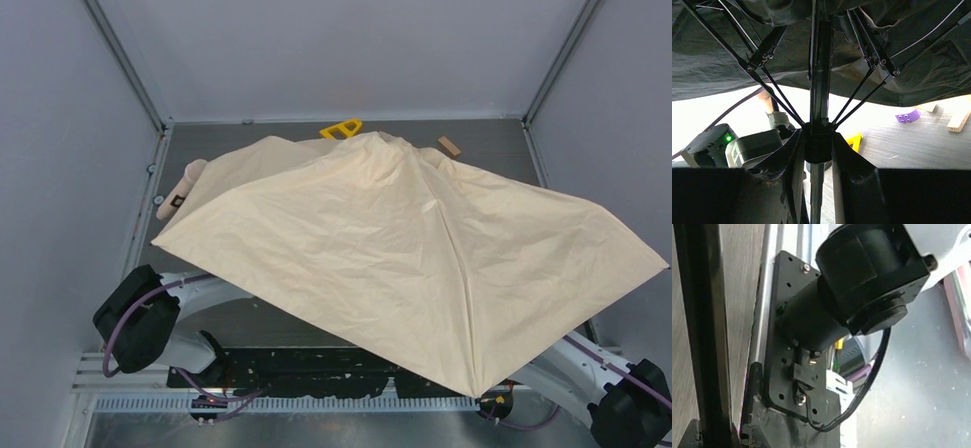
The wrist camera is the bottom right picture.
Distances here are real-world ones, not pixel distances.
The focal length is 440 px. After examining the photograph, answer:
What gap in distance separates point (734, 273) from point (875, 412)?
0.712 ft

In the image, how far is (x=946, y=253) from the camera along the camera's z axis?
0.372 metres

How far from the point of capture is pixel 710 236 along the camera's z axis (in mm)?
73

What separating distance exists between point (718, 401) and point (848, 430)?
1.219 feet

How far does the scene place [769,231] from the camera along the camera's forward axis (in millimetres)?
525

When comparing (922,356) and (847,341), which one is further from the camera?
(922,356)

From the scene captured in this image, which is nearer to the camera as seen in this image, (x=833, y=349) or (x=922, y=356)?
(x=833, y=349)

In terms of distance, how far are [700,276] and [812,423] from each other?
347 mm

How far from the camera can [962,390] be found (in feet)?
2.173

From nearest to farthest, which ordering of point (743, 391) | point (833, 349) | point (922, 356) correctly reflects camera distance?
point (743, 391) < point (833, 349) < point (922, 356)

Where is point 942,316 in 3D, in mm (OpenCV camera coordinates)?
(182, -28, 729)

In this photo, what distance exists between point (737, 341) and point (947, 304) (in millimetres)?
451

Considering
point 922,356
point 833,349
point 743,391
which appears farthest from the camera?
point 922,356

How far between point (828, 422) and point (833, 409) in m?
0.022

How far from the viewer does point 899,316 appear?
1.285ft

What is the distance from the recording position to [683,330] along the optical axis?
369 millimetres

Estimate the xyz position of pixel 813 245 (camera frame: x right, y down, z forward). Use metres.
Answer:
(-0.013, -0.112, 0.566)

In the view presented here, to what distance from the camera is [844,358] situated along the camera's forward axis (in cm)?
50.7

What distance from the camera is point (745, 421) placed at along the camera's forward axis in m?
0.368

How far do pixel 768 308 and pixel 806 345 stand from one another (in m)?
0.057

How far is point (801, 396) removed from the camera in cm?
41.4

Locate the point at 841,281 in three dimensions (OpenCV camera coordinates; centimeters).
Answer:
(1.5, -4.5, 37.7)

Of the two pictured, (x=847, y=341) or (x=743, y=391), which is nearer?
(x=743, y=391)
